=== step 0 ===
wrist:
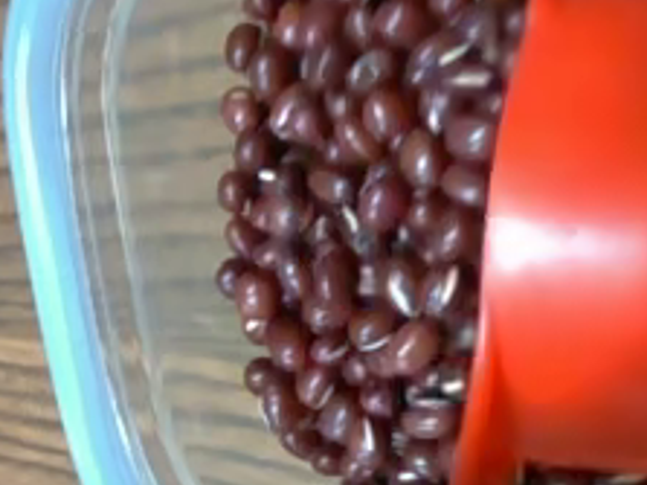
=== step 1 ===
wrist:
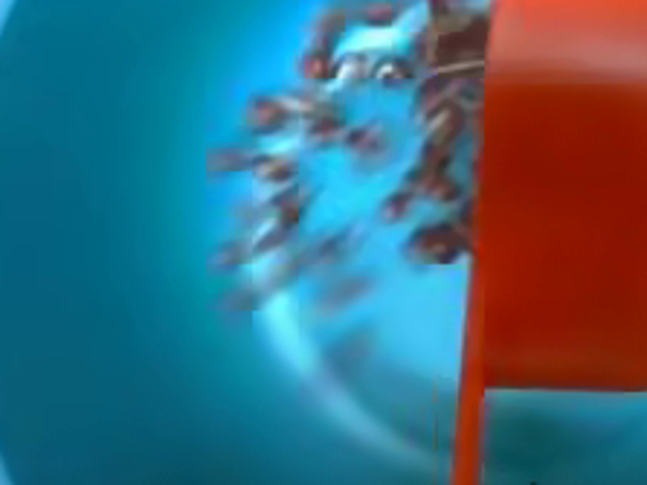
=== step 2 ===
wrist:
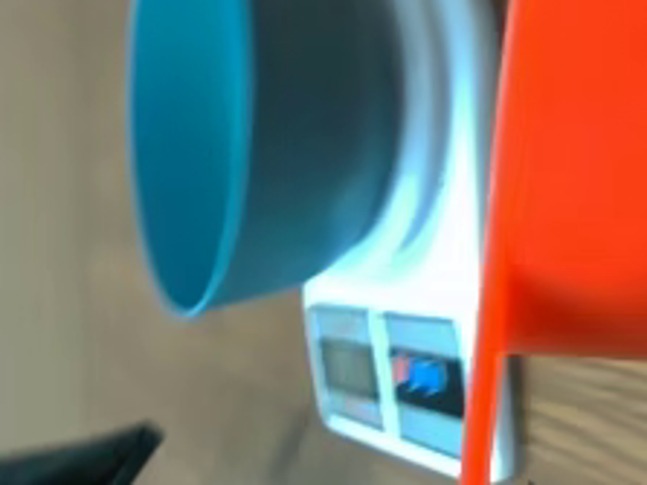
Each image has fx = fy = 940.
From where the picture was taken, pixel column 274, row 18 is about 298 millimetres away.
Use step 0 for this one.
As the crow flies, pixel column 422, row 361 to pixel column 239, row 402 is 90 millimetres.
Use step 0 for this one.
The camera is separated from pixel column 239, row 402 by 212 millimetres.
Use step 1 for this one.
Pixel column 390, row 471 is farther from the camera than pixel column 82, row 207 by 30 millimetres.
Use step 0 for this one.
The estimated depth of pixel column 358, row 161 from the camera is 135 millimetres.
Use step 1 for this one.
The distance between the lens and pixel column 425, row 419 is 214 millimetres.
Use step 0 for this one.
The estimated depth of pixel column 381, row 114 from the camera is 129 millimetres.
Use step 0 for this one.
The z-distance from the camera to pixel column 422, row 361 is 129 millimetres.
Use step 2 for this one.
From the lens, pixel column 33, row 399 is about 1135 millimetres away.
